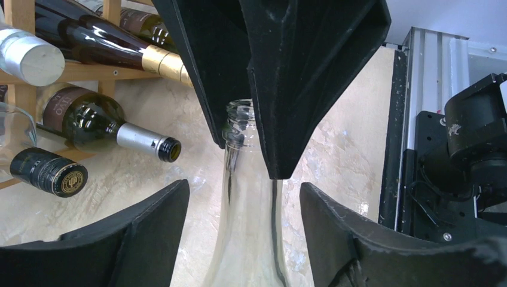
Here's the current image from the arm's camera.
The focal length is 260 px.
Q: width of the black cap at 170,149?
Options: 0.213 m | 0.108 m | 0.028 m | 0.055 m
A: 0.028 m
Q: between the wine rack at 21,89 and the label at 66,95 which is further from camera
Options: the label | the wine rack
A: the label
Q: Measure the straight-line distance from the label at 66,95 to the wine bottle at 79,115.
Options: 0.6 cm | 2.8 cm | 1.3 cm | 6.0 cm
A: 2.8 cm
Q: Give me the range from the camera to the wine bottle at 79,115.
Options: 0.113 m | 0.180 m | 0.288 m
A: 0.288 m
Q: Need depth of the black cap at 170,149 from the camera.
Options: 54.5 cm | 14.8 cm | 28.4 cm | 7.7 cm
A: 28.4 cm
